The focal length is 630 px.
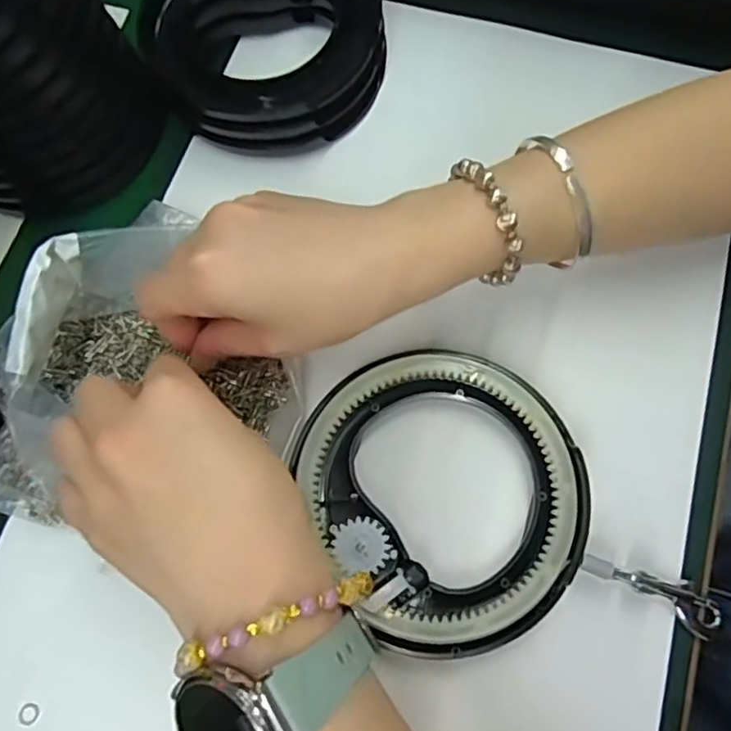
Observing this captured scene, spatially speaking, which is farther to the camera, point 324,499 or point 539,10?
point 539,10

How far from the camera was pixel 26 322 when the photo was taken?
26.4 centimetres

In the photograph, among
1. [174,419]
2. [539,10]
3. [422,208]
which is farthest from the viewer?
[539,10]

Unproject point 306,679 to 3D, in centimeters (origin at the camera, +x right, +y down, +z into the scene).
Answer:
(-1.7, 9.2, 19.0)

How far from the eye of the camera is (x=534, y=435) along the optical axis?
0.29m

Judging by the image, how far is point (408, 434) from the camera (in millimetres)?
315

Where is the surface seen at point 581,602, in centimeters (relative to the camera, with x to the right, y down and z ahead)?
(9.9, 10.8, 29.3)

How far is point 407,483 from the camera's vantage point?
0.31 metres

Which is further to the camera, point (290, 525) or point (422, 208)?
point (422, 208)

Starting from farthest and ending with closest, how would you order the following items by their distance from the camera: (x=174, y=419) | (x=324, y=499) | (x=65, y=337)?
(x=65, y=337) > (x=324, y=499) > (x=174, y=419)

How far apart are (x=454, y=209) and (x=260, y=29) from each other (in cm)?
22.4

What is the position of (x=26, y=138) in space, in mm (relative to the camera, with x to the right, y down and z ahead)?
(-173, -116, 324)

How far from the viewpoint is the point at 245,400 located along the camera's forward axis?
307mm

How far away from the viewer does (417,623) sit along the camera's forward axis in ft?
0.88

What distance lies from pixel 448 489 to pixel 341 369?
0.08 metres

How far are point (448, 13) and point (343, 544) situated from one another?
1.072 ft

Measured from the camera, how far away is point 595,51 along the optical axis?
1.254ft

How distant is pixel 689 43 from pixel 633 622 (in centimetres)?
32.8

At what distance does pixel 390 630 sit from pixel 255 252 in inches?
6.41

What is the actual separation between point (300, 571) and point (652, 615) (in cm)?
17.7

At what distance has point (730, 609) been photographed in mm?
335

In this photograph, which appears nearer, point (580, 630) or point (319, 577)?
point (319, 577)

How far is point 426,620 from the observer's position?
269 mm
